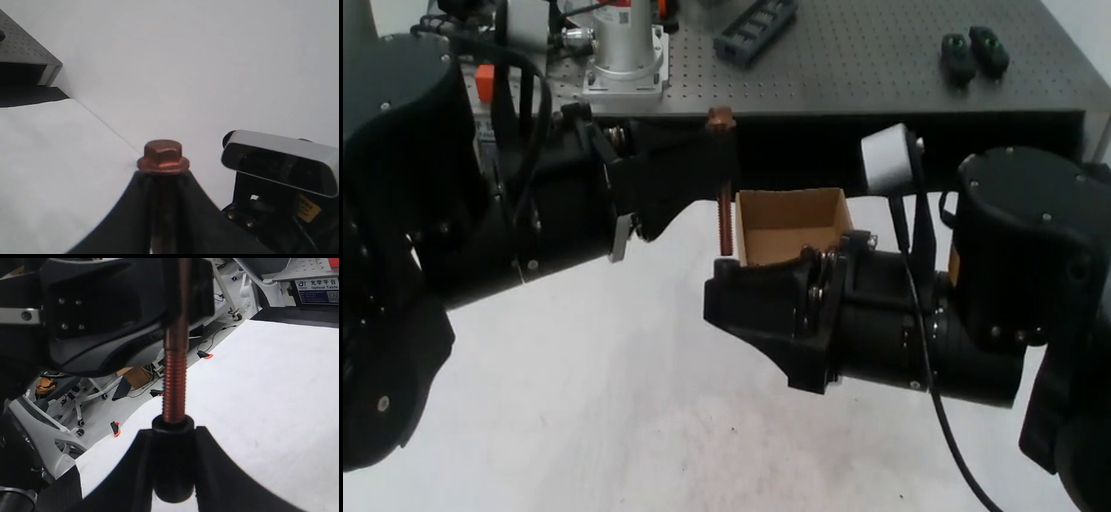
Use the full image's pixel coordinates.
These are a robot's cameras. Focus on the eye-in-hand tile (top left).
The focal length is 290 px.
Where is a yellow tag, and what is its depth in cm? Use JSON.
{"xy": [307, 205], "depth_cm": 22.8}
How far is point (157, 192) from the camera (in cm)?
10.5
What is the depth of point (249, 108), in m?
0.663
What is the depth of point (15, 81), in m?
0.715
